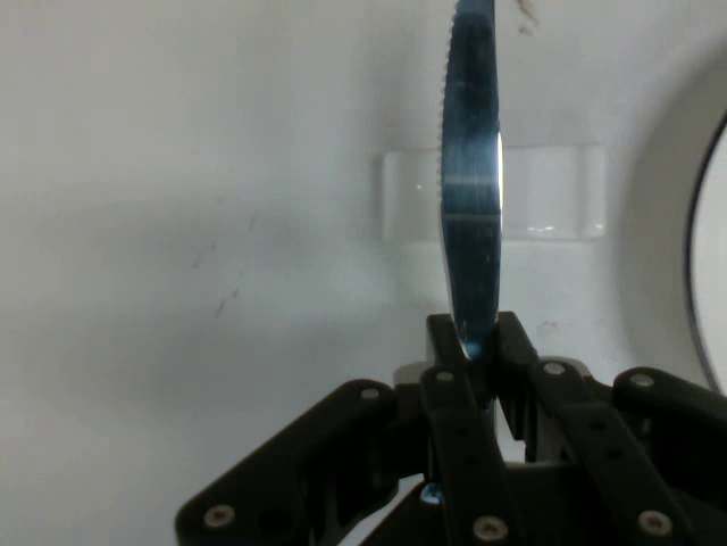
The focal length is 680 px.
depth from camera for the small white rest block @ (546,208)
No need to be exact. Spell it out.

Twenty-three centimetres

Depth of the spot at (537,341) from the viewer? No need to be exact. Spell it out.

Twenty-four centimetres

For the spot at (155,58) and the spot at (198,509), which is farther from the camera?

The spot at (155,58)

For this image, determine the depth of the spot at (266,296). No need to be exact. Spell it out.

Twenty-six centimetres

